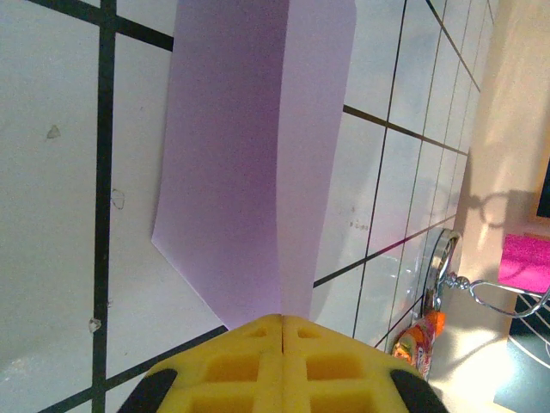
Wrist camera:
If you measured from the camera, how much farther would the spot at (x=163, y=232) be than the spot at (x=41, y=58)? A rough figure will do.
0.03 m
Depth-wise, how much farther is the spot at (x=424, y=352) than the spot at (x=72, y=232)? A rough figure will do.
0.32 m
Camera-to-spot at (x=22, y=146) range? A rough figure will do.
0.07 m
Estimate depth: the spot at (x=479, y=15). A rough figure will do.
0.43 m
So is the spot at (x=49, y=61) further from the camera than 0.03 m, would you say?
yep
